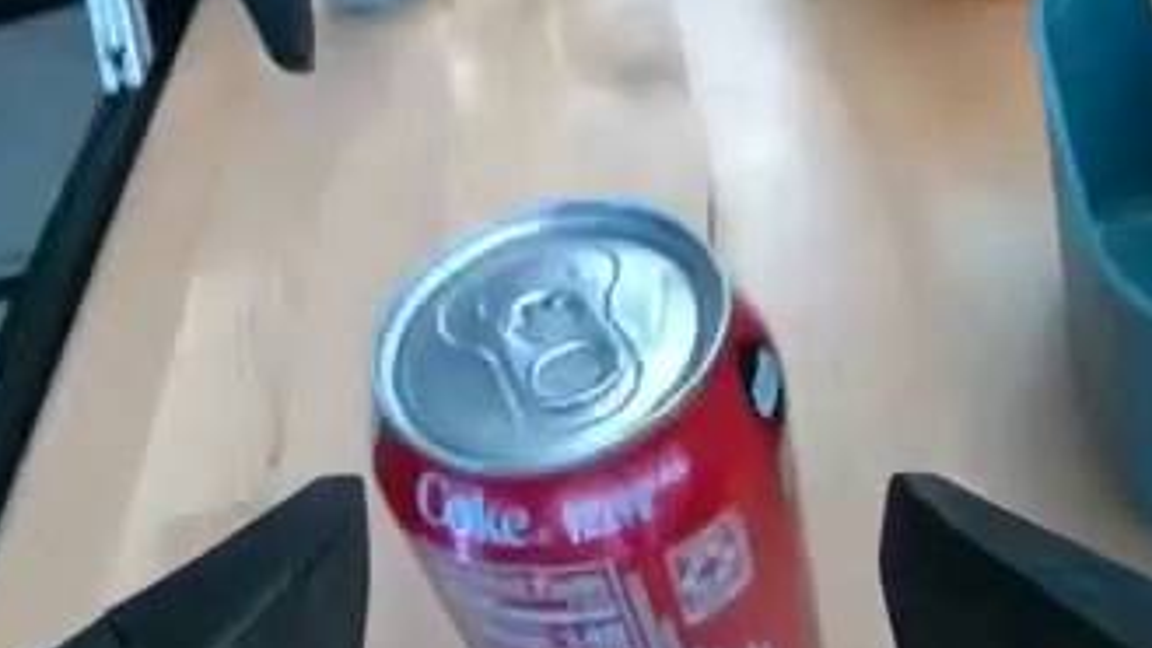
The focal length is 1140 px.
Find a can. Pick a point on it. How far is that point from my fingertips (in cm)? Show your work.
Where the fingertips would meet: pixel (652, 539), depth ≈ 10.9 cm
Can: pixel (593, 541), depth ≈ 15.3 cm
Ahead = object depth − fingertip depth = 15.3 − 10.9 = 4.4 cm
Right of the fingertips ≈ -0.4 cm
Down from the fingertips ≈ 0.8 cm
Straight-line distance = √(ahead² + right² + down²) = √(4.4² + (-0.4)² + 0.8²) = 4.5 cm
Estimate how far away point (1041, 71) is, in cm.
24.6
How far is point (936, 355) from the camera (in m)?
0.301
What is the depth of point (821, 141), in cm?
37.8
